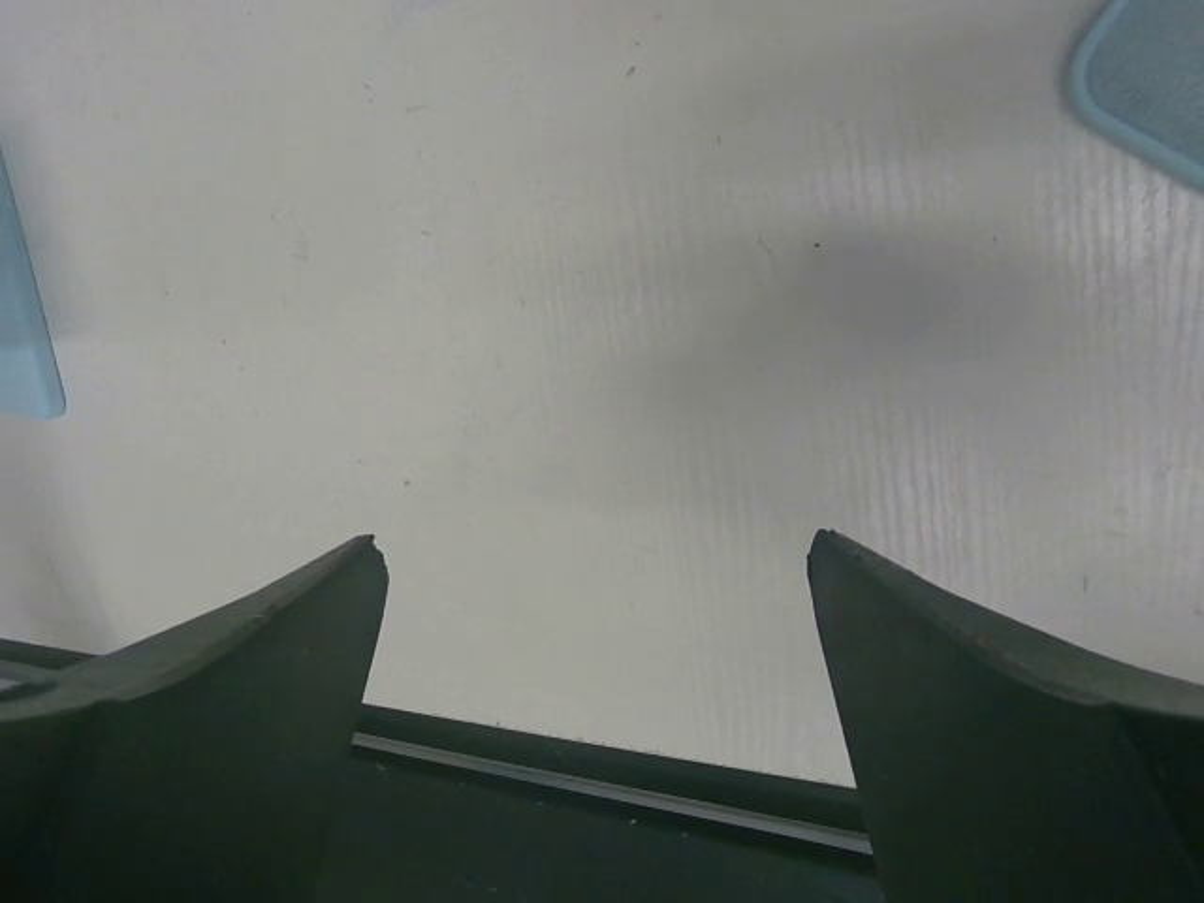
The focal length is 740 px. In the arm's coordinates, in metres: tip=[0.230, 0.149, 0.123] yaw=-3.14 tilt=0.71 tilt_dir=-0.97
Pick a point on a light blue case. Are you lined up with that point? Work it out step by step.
Light blue case: pixel (31, 386)
Going straight down, the gripper lands at: (748, 418)
Error right in the image: about -0.427 m
Error up in the image: about -0.025 m, after correcting for the viewing angle (in raw pixels, the point is above the landing spot)
Image right, in the arm's axes = (cos(yaw), sin(yaw)) = (cos(-3.14), sin(-3.14)) = (-1.000, -0.002)
Image up, in the arm's axes = (-sin(yaw), cos(yaw)) = (0.002, -1.000)
Move = error right * image right + error up * image up = -0.427 * (-1.000, -0.002) + (-0.025) * (0.002, -1.000) = (0.427, 0.026) m
Goal = tip + move = (0.230, 0.149) + (0.427, 0.026) = (0.657, 0.175) m
Distance to move = sqrt(0.427^2 + 0.026^2) = 0.428 m
Lined up (within 0.02 m)? 0.428 >= 0.02, so no
